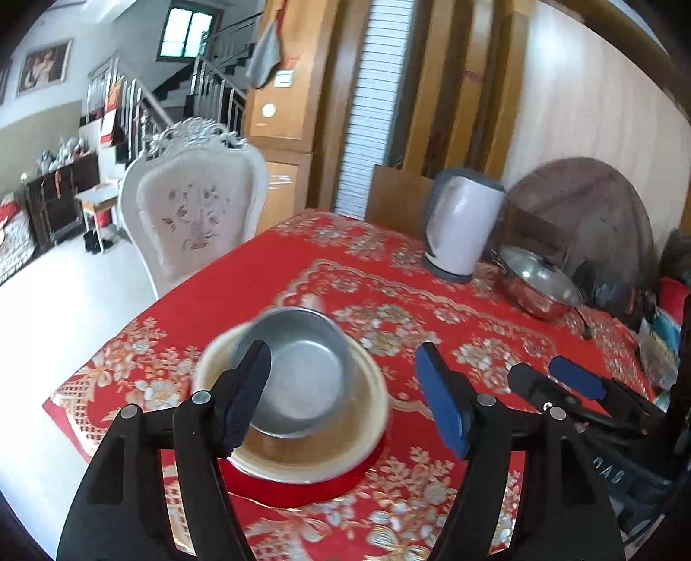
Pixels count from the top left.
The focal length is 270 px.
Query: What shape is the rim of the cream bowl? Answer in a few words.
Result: Round, like a circle
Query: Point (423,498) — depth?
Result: 7.8 in
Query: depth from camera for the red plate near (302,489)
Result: 6.3 in
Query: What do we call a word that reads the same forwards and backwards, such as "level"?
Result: It is called a palindrome.
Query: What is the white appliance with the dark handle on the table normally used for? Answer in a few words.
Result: Boiling water
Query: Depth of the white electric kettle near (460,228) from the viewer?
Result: 20.6 in
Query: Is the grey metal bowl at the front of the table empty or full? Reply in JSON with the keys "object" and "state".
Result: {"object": "grey metal bowl", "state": "empty"}
